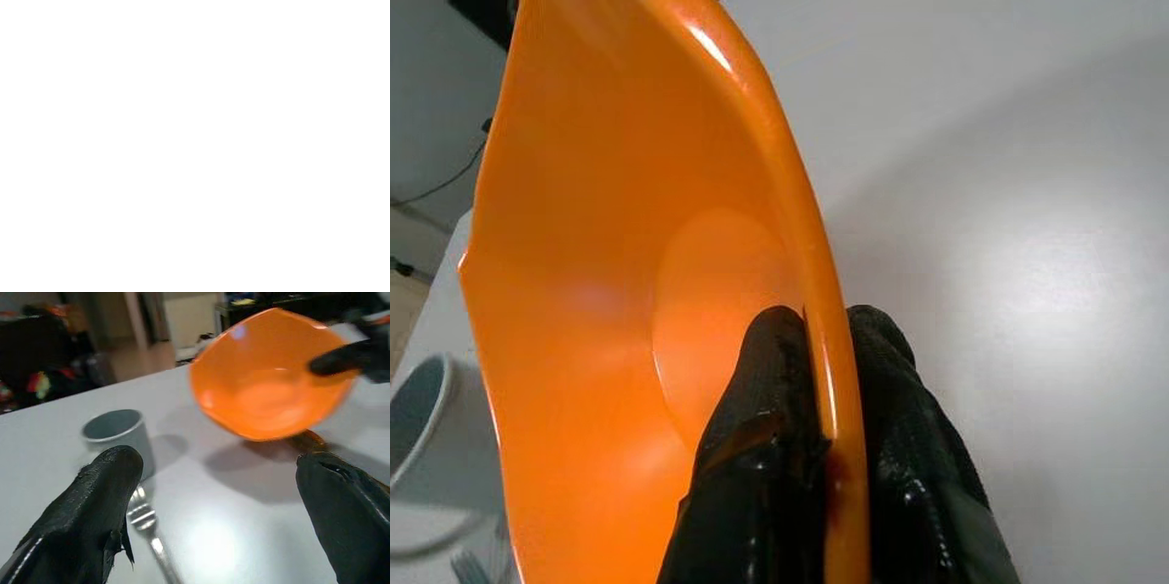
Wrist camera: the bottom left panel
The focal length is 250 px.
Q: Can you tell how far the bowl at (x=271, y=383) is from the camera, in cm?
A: 35.0 centimeters, roughly.
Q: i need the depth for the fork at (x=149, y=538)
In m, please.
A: It's about 0.255 meters away.
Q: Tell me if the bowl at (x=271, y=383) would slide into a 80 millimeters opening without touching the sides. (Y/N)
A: N
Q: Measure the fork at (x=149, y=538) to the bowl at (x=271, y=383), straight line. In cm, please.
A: About 25.7 centimeters apart.
